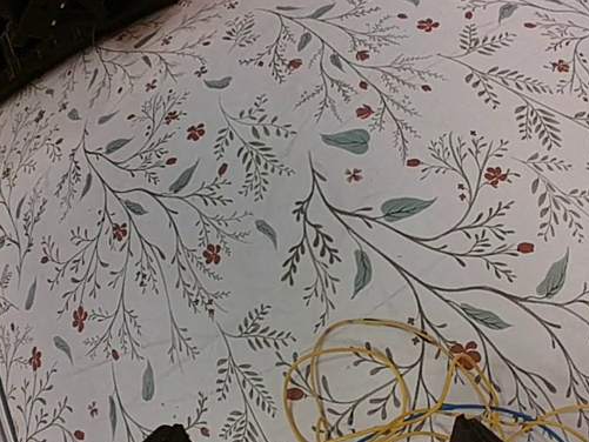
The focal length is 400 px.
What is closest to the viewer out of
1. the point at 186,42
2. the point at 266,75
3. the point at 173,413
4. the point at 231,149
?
the point at 173,413

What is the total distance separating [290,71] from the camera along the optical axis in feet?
0.975

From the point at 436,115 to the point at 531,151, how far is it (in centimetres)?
6.6

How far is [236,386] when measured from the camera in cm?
21.5

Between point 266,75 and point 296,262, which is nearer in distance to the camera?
point 296,262

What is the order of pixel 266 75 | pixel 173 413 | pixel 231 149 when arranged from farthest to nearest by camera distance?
pixel 266 75 → pixel 231 149 → pixel 173 413

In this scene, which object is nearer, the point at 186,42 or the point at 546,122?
the point at 546,122

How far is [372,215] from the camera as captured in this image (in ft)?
0.758

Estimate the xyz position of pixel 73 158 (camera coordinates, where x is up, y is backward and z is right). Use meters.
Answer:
(0.062, -0.343, -0.212)

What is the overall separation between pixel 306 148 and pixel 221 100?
9.2cm

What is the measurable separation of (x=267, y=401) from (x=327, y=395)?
0.034 m

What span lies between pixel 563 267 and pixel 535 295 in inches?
0.95

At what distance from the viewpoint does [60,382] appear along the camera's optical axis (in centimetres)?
25.2

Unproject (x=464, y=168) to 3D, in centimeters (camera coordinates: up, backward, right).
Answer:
(3.2, -22.5, 10.2)

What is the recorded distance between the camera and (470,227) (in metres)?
0.210

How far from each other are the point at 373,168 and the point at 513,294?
11.2cm

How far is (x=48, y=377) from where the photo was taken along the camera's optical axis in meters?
0.257

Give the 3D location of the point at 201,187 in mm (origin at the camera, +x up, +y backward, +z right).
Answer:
(24, -277, -65)

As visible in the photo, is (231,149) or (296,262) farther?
(231,149)

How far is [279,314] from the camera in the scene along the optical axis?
0.737ft

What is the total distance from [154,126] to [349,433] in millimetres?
275

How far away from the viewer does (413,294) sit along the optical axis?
0.677ft

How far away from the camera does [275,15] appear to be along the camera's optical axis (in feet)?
1.091
